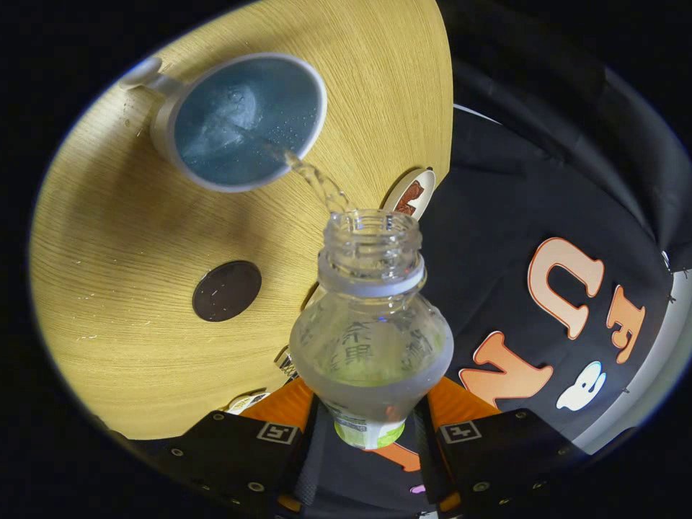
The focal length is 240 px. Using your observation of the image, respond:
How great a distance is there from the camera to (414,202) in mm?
512

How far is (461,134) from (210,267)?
3.146ft

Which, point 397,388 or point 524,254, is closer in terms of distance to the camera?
point 397,388

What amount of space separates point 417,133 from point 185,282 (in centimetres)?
43.9

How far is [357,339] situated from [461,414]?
62 mm

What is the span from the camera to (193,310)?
0.244 m

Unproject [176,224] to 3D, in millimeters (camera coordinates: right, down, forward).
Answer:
(-150, -36, 166)

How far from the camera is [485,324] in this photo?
0.517 meters

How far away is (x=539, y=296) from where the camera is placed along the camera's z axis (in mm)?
491

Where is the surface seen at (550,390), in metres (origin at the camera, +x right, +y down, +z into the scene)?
(0.585, 0.440, 0.380)

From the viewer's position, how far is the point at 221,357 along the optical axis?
1.178 ft

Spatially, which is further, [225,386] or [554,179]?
[554,179]

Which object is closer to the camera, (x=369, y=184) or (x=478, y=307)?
(x=369, y=184)

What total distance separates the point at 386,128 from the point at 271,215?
21.5 centimetres

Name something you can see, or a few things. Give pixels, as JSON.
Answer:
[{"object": "counter", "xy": [120, 238]}, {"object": "white cup", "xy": [243, 119]}, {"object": "clear plastic bottle", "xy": [371, 339]}, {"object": "patterned coaster", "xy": [411, 194]}]

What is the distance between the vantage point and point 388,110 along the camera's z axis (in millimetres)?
259

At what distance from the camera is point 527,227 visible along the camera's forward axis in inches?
22.13

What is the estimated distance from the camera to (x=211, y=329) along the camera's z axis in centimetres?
29.4
